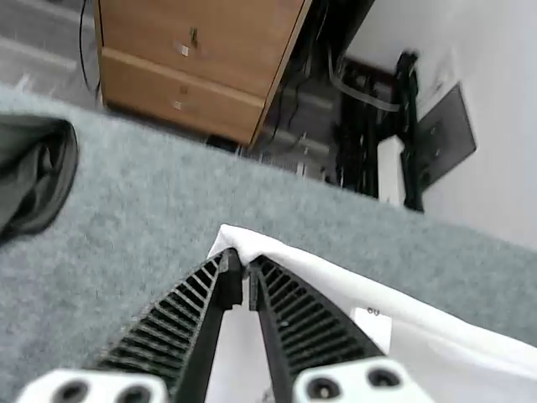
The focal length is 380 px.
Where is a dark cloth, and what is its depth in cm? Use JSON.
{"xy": [33, 176], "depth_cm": 31.1}
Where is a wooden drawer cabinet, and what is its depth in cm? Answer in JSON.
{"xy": [194, 60], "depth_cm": 103.7}
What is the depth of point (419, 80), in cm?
145.9
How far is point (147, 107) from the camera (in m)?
1.19
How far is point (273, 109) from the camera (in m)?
1.42
